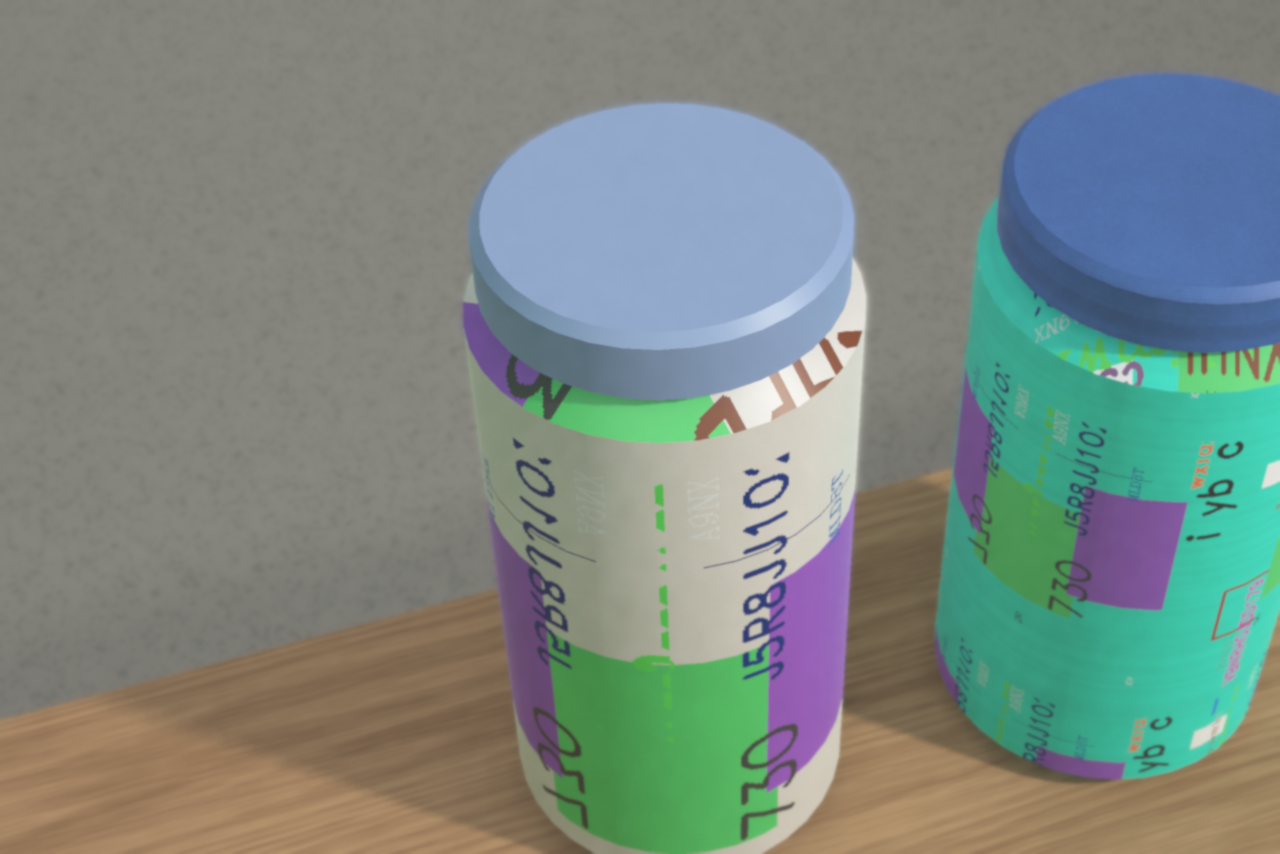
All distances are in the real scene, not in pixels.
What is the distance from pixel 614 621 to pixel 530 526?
0.024 meters

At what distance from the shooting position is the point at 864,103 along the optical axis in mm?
2147

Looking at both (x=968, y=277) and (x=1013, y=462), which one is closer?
(x=1013, y=462)

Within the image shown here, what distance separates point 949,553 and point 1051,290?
0.091 m

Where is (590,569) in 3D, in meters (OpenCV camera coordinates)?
(-0.009, 0.025, 0.346)

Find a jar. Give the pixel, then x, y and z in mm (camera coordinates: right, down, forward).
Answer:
(1120, 431), at (86, 1, 351)

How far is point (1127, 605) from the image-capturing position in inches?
15.02

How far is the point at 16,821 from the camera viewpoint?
43.1 cm

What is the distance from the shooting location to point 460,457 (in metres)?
1.783

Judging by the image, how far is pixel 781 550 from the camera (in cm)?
34.7

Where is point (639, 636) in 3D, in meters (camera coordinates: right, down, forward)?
(0.000, 0.038, 0.355)

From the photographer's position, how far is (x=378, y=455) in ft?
5.869

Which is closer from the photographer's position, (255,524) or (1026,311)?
(1026,311)

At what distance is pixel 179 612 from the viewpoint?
1664mm

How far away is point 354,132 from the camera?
7.030 ft

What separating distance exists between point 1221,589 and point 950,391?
1.454 metres

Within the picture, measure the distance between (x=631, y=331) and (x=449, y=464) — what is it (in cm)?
148.0

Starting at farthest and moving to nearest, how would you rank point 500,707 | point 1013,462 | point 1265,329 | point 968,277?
point 968,277
point 500,707
point 1013,462
point 1265,329
